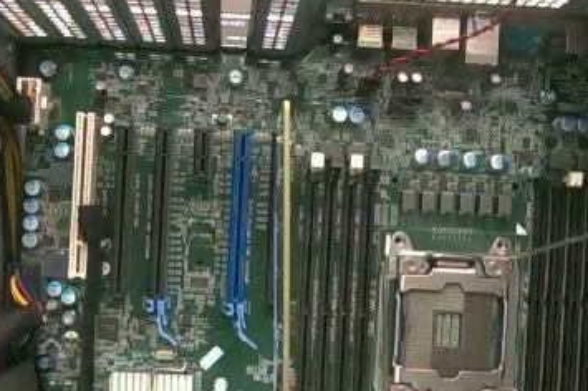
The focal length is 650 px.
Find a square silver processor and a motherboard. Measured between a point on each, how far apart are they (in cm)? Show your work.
Square silver processor: pixel (448, 312), depth ≈ 35.1 cm
Motherboard: pixel (448, 181), depth ≈ 35.3 cm
Gap across the image ≈ 7.1 cm
Depth gap = 35.3 - 35.1 = 0.2 cm
Straight-line distance = √(gap across the image² + depth gap²) = √(7.1² + 0.2²) = 7.1 cm
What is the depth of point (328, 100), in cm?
35.2
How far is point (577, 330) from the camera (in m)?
0.35
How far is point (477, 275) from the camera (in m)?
0.35
